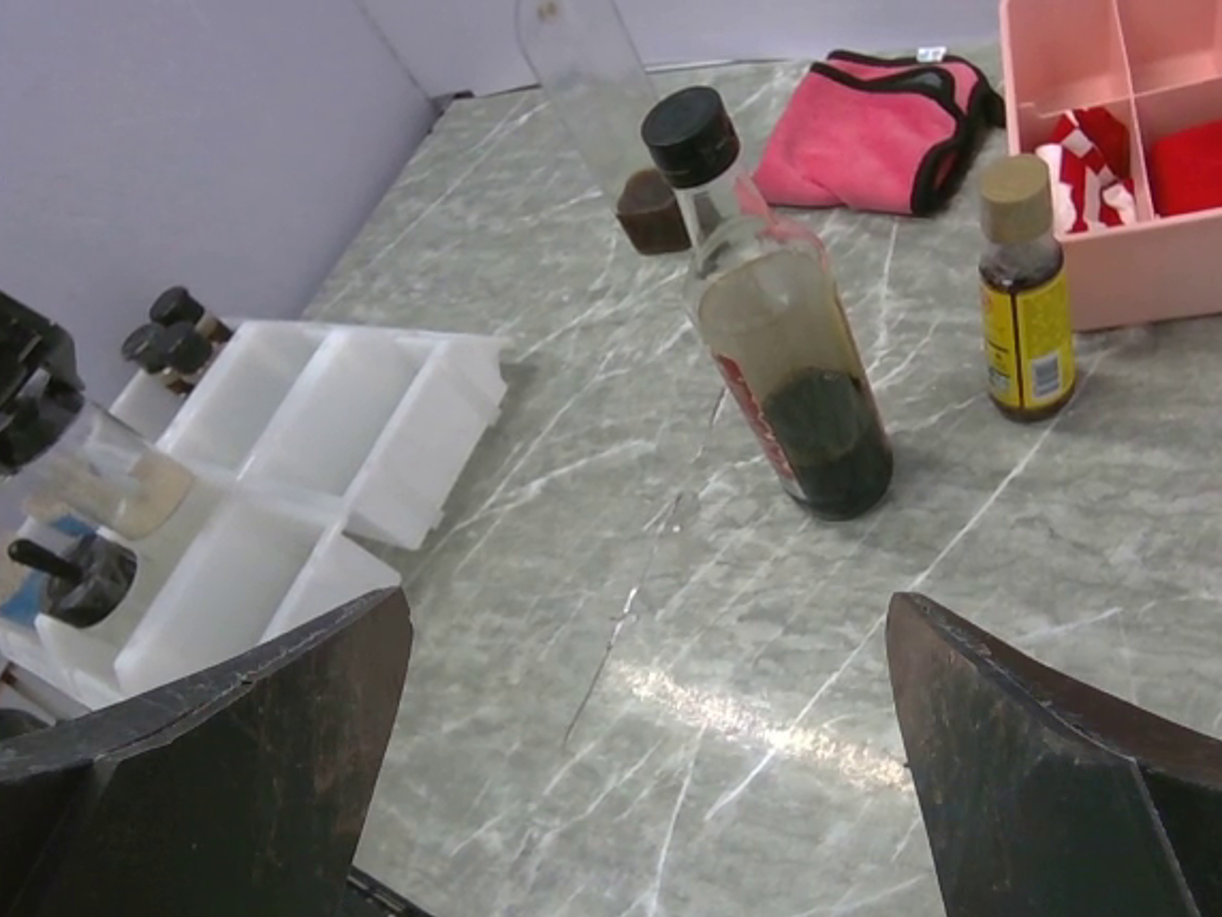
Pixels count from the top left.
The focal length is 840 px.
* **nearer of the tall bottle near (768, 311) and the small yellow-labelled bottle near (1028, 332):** The tall bottle
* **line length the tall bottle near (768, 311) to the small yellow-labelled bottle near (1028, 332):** 14 centimetres
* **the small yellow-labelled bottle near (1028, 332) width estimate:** 4 centimetres
